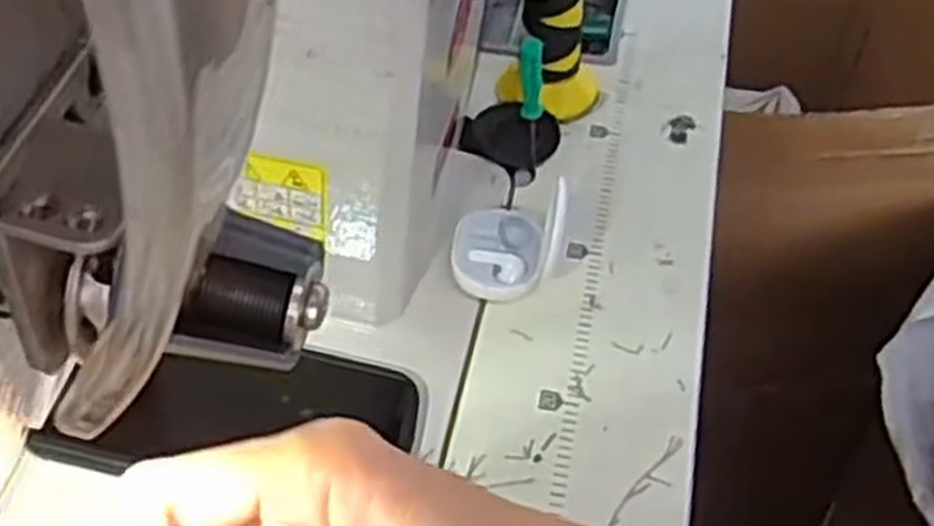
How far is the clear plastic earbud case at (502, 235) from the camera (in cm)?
53.1
